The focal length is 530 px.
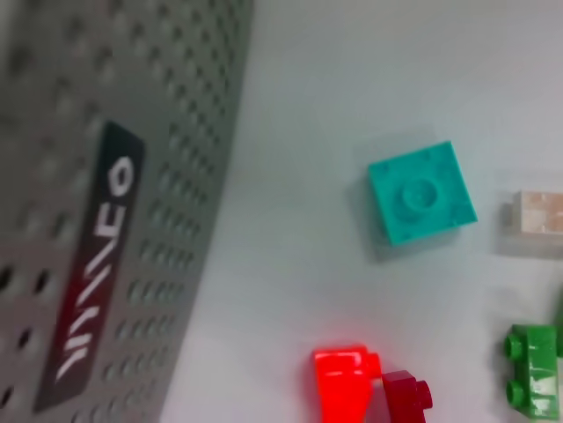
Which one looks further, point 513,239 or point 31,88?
point 513,239

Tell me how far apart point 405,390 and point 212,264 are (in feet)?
0.277

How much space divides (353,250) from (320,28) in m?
0.091

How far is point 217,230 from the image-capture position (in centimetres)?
21.2

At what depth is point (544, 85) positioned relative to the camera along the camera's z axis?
209 millimetres

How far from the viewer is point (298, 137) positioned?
0.703 ft

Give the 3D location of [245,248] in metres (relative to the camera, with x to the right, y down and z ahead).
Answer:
(-0.012, 0.013, 0.210)

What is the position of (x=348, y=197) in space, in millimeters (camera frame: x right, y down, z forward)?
(29, -7, 210)

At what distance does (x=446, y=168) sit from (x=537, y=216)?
3.6cm

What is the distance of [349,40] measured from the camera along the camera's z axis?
0.217 meters

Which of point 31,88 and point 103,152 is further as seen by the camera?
point 103,152

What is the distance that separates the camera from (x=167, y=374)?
7.40 inches

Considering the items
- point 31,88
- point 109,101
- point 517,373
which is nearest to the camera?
point 31,88

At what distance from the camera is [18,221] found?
80mm

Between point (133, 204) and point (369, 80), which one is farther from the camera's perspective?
point (369, 80)

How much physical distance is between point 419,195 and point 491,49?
0.218 ft

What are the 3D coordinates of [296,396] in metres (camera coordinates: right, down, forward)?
(0.008, 0.068, 0.202)

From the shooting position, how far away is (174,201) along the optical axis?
148 millimetres

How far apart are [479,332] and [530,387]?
0.025 m

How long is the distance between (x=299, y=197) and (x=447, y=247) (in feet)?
0.195

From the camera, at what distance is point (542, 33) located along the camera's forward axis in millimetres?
212

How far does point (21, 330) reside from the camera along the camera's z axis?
8.8cm

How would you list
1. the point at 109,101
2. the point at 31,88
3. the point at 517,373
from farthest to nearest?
the point at 517,373
the point at 109,101
the point at 31,88
